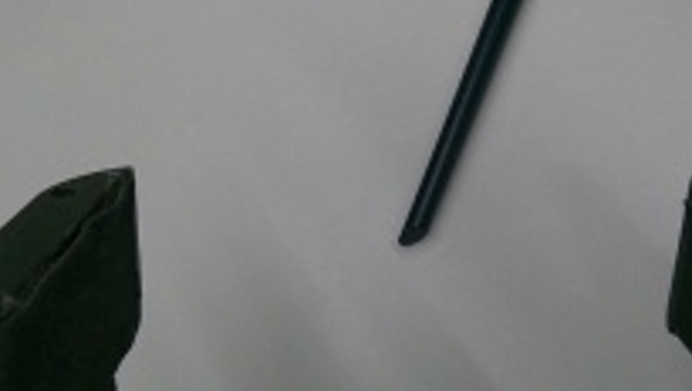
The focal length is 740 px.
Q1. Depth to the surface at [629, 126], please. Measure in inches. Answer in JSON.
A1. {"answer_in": 6.6}

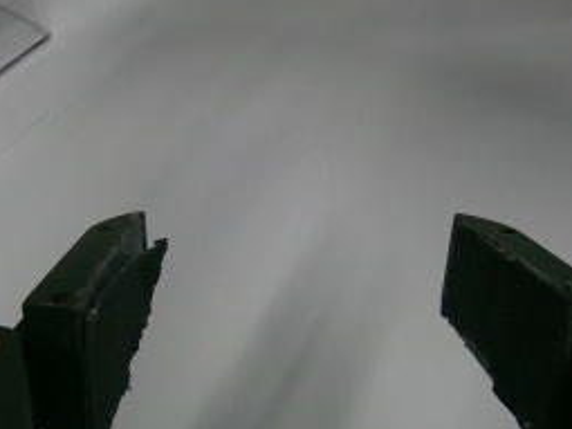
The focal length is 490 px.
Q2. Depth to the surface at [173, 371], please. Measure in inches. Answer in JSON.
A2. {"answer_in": 6.7}

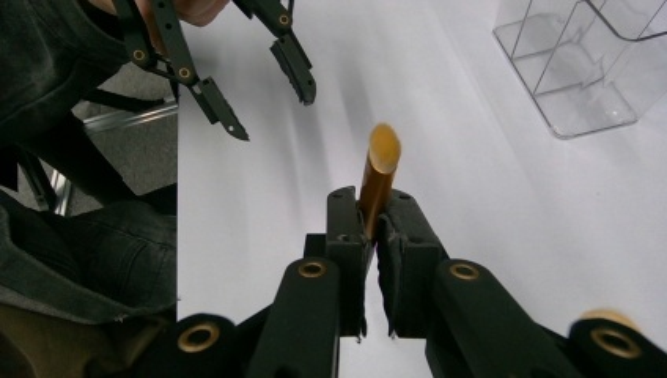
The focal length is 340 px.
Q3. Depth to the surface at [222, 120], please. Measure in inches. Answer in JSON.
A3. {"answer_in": 7.4}

